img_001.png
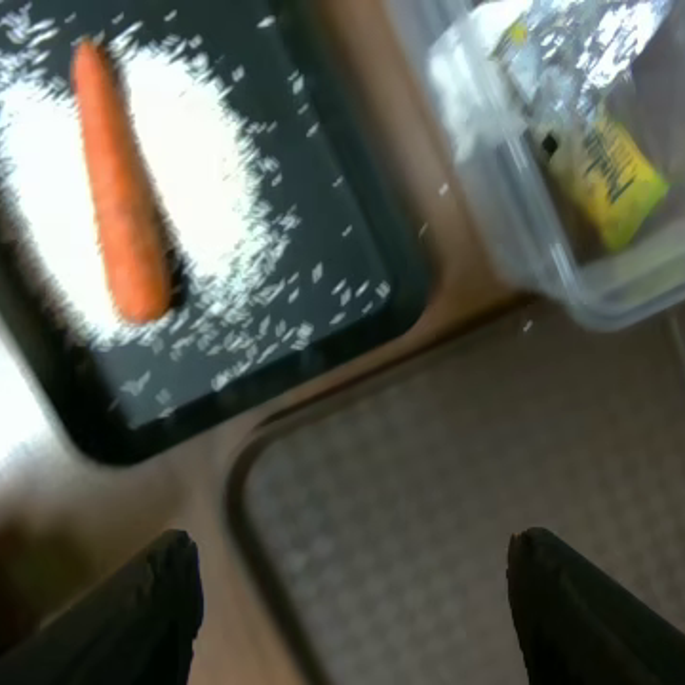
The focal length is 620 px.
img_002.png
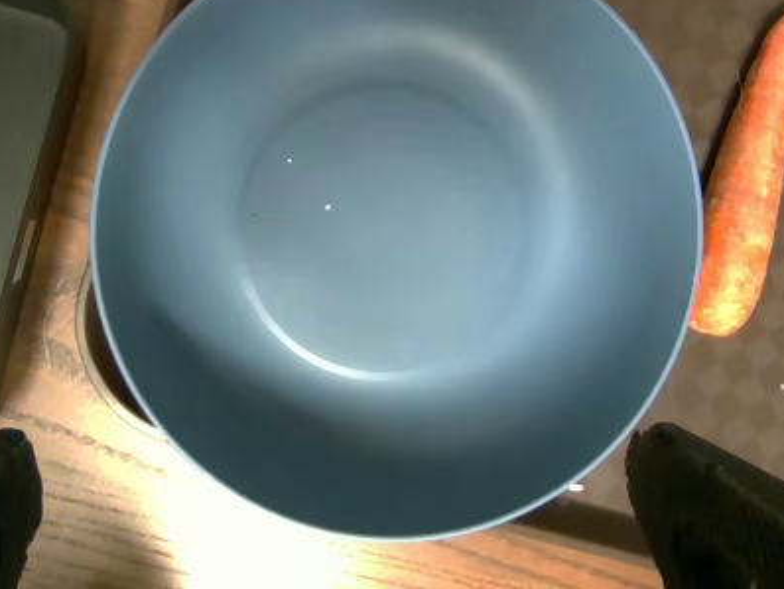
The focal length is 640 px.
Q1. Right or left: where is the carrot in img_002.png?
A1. right

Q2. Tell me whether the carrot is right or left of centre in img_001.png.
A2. left

